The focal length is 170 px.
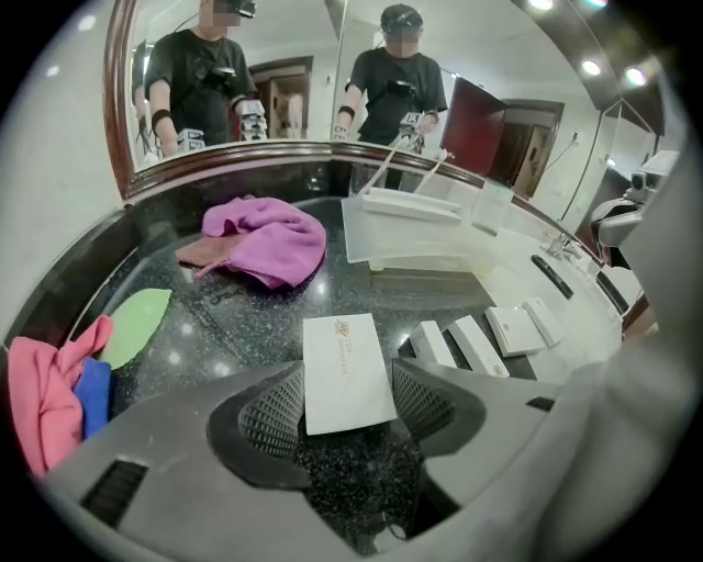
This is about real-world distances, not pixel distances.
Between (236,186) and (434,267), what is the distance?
338 mm

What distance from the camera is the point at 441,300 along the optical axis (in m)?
0.18

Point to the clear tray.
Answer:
(423,247)

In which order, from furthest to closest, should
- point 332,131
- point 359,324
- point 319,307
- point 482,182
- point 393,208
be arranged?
point 482,182, point 332,131, point 393,208, point 319,307, point 359,324

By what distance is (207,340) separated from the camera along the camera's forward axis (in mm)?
114

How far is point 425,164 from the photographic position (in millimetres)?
330

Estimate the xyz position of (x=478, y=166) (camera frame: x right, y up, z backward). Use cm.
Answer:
(150.7, 128.8, -140.0)

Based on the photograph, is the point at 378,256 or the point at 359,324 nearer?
the point at 359,324

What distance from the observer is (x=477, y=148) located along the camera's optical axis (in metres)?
1.26

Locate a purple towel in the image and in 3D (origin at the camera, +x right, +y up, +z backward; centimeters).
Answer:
(269, 232), at (-9.0, 5.3, -17.8)

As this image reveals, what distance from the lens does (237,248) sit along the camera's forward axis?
6.36 inches

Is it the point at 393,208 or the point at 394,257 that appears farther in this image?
the point at 393,208

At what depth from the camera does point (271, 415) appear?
0.07m

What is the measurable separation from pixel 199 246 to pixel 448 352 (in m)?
0.31

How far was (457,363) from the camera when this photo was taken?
0.12 m

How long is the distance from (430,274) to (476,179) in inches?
15.51

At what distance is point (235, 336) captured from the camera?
12.3 centimetres

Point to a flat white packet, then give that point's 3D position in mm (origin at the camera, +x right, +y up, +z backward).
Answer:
[342, 344], at (-4, -49, -115)

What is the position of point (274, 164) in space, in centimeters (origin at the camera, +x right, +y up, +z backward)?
(-13.2, 20.5, -25.0)

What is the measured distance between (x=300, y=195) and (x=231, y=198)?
5.72 inches
